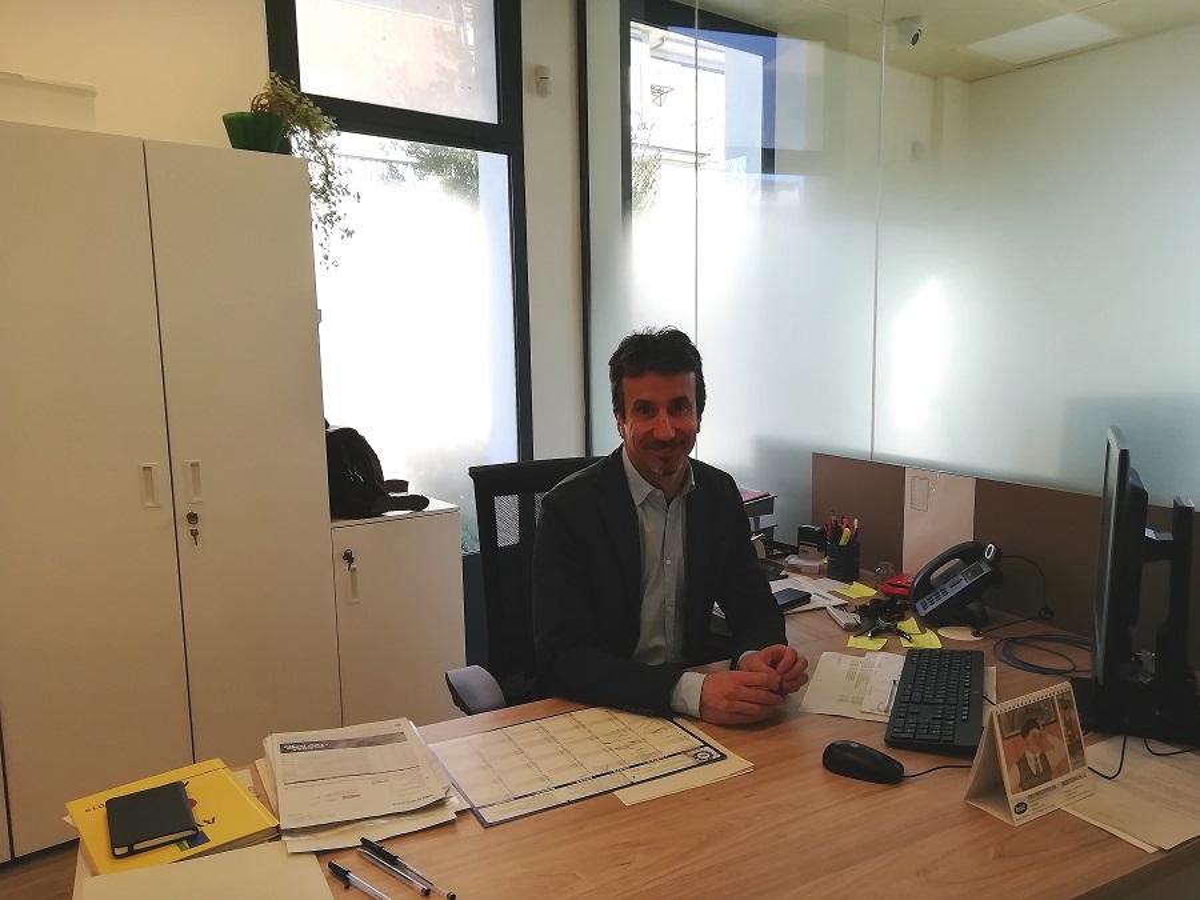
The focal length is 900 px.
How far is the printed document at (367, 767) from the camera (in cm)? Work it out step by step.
Opposite edges: (276, 806), (447, 777)
Physical span ≈ 25.8 cm
Span in the image = √((447 - 276)² + (806 - 777)²) = 173 px
Distance = focal length · physical span / span in the image = 900 · 25.8 / 173 = 134.2 cm
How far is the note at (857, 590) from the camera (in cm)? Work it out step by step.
Opposite edges: (836, 592), (877, 592)
Physical span ≈ 10.2 cm
Span in the image = 877 - 836 = 41 px
Distance = focal length · physical span / span in the image = 900 · 10.2 / 41 = 223.9 cm
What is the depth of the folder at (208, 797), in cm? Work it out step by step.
Opposite edges: (81, 844), (253, 793)
Physical span ≈ 24.3 cm
Span in the image = √((253 - 81)² + (844 - 793)²) = 179 px
Distance = focal length · physical span / span in the image = 900 · 24.3 / 179 = 122.2 cm
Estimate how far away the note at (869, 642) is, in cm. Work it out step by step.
Opposite edges: (847, 642), (886, 644)
Physical span ≈ 8.2 cm
Span in the image = √((886 - 847)² + (644 - 642)²) = 39 px
Distance = focal length · physical span / span in the image = 900 · 8.2 / 39 = 189.2 cm
